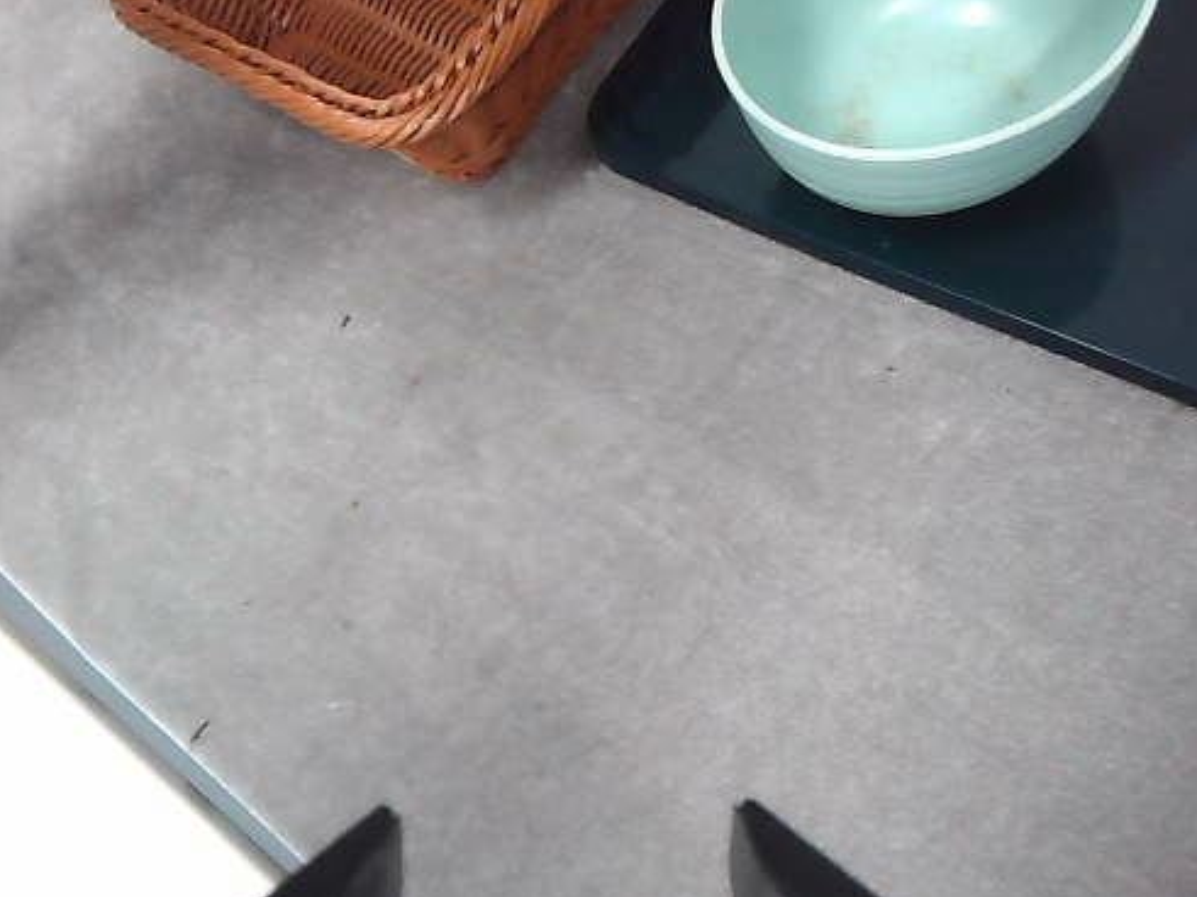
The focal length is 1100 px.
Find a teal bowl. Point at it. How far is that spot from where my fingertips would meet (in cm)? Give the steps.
Where the fingertips would meet: pixel (569, 840), depth ≈ 12.3 cm
Teal bowl: pixel (895, 103), depth ≈ 36.3 cm
Forward = object depth - fingertip depth = 36.3 - 12.3 = 24.0 cm
Right of the fingertips ≈ 10.9 cm
Down from the fingertips ≈ -18.5 cm
Straight-line distance = √(forward² + right² + down²) = √(24.0² + 10.9² + (-18.5)²) = 32.2 cm
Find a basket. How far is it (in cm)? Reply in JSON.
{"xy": [469, 91], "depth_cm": 34.5}
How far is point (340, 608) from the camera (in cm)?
36.4
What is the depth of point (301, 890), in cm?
10.0
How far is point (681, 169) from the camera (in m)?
0.381
